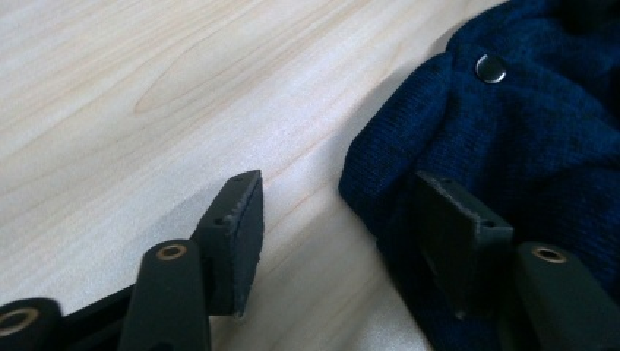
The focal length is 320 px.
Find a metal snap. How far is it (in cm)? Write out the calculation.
Pixel: (490, 68)
Edge pixels: (479, 58), (501, 80)
Size in pixels = √((501 − 479)² + (80 − 58)²) = 31 px
Real size ≈ 1.1 cm
Depth = focal length × real size / size in pixels = 320 × 1.1 / 31 = 11.4 cm
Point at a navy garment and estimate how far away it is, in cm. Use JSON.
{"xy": [512, 132], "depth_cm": 9.7}
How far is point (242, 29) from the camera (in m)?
0.136
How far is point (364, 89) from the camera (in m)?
0.136
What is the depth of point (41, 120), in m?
0.110
